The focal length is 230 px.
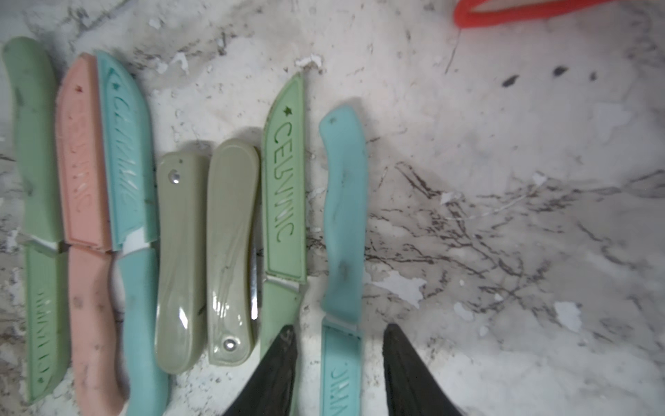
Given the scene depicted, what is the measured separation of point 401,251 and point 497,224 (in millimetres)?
44

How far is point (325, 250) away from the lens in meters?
0.113

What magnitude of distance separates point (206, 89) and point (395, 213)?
104 millimetres

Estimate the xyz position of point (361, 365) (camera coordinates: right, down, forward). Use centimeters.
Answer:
(1.3, 7.0, 10.9)

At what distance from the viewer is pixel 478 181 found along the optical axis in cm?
10.4

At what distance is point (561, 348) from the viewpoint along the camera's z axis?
4.23 inches

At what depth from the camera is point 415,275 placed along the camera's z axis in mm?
110

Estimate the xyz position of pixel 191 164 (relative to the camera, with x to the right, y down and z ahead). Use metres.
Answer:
(-0.064, -0.018, 0.105)

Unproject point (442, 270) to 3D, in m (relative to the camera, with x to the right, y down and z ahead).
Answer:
(0.051, 0.028, 0.109)

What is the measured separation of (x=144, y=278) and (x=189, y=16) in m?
0.118

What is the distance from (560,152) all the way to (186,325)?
0.184 m

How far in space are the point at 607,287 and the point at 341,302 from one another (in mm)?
119

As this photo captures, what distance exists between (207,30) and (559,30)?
15.3 cm

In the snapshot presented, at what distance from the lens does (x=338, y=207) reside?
0.102m

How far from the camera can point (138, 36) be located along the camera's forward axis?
111 millimetres

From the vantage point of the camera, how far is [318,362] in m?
0.118

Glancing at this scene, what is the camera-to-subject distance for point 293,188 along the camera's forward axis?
10.8 centimetres

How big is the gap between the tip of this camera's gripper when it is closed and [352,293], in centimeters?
1.9

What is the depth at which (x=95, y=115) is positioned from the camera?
0.111 meters

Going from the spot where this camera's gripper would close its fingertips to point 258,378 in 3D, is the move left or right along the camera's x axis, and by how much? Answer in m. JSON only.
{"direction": "left", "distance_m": 0.023}

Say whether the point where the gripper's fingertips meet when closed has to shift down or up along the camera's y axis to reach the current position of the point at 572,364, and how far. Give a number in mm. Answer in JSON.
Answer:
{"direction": "down", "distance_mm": 18}

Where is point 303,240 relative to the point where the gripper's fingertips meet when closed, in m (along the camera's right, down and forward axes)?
(-0.014, -0.036, 0.012)
